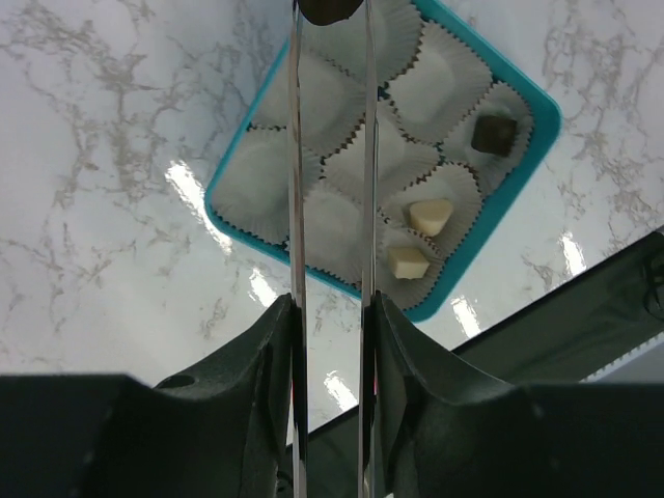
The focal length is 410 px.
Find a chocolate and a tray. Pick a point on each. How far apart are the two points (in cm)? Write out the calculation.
Chocolate: pixel (494, 134), depth ~ 30.4 cm
Tray: pixel (545, 109), depth ~ 27.7 cm
Gap in the image plane ~ 2.7 cm
Depth gap = 30.4 - 27.7 = 2.7 cm
Total distance = sqrt(gap in the image plane**2 + depth gap**2) = sqrt(2.7**2 + 2.7**2) = 3.8 cm
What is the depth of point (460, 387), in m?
0.068
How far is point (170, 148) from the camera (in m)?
0.284
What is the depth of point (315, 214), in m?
0.307
